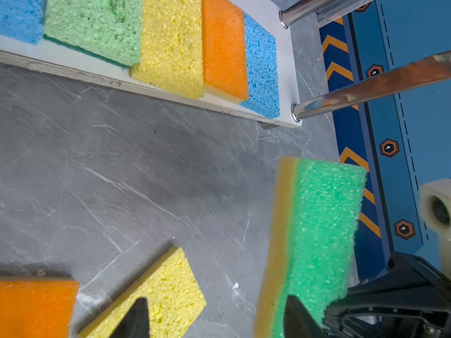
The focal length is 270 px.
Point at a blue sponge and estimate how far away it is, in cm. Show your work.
Location: (261, 43)
Endpoints: (259, 113), (263, 28)
Size in the image = sqrt((263 - 259)^2 + (113 - 28)^2) = 85 px
Real size ≈ 12.2 cm
Distance from the camera = focal length * real size / size in the image = 270 * 12.2 / 85 = 38.8 cm
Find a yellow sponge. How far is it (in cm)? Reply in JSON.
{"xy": [168, 67], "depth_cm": 25.6}
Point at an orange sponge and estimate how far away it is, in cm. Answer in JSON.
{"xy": [223, 16], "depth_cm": 32.4}
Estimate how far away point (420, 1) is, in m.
0.69
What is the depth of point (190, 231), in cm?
34.6
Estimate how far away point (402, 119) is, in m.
0.71
